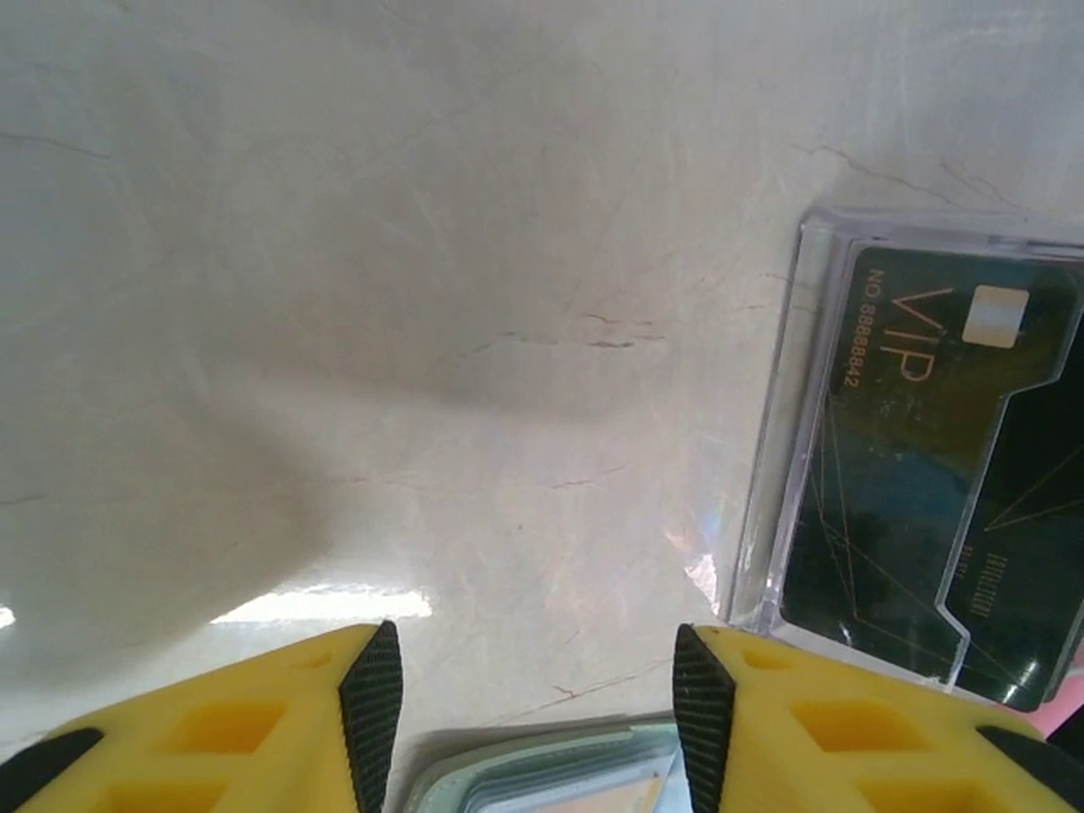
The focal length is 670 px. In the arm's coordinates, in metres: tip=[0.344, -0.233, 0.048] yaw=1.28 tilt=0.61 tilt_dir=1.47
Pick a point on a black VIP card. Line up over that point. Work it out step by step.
Black VIP card: at (951, 436)
Spot straight below the gripper: (440, 563)
Offset right in the picture: about 0.098 m
Offset up in the picture: about 0.013 m
Picture right, in the arm's axes = (cos(yaw), sin(yaw)) = (cos(1.28), sin(1.28)) = (0.287, 0.958)
Picture up, in the arm's axes = (-sin(yaw), cos(yaw)) = (-0.958, 0.287)
Move = offset right * picture right + offset up * picture up = 0.098 * (0.287, 0.958) + 0.013 * (-0.958, 0.287) = (0.016, 0.098) m
Target = tip + move = (0.344, -0.233) + (0.016, 0.098) = (0.360, -0.135) m
Length of the move = sqrt(0.016^2 + 0.098^2) = 0.099 m
Lined up already (within 0.02 m)? 0.099 >= 0.02, so no
